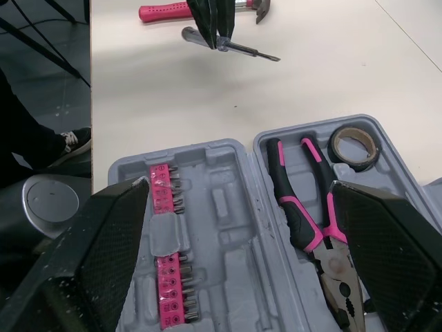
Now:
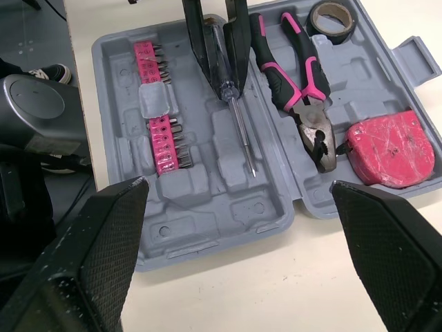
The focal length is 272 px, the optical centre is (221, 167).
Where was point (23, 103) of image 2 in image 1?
[39, 206]
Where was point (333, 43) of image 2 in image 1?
[356, 171]
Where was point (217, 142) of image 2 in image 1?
[228, 292]
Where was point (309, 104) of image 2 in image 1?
[331, 247]
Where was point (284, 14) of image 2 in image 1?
[303, 140]
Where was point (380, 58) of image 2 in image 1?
[408, 192]
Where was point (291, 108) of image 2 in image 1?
[311, 251]
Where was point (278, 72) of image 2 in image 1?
[297, 208]
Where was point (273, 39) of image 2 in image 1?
[293, 162]
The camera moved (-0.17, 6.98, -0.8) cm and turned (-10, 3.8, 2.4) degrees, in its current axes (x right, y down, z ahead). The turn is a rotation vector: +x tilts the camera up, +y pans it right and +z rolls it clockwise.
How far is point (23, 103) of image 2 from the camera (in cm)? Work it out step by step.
Same point in image 1: (39, 206)
Lens distortion: small
Corrected for the turn = (39, 206) rotated by (10, -3.8, -2.4) degrees = (15, 167)
Parallax in y = 167 - 103 = 64 px
Pixels from centre = 167 - 167 = 0 px
Depth = (focal length · move down - pixels from centre · move ahead) / parallax = (272 · 6.98 - 0 · (-0.8)) / 64 = (1898.56 - 0) / 64 = 1898.56 / 64 = 29.7 cm
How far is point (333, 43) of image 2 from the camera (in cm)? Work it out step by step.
Same point in image 1: (356, 171)
Lens distortion: small
Corrected for the turn = (356, 171) rotated by (10, -3.8, -2.4) degrees = (335, 119)
Parallax in y = 119 - 43 = 76 px
Pixels from centre = 119 - 167 = -48 px
Depth = (focal length · move down - pixels from centre · move ahead) / parallax = (272 · 6.98 - (-48) · (-0.8)) / 76 = (1898.56 - 38.4) / 76 = 1860.16 / 76 = 24.5 cm
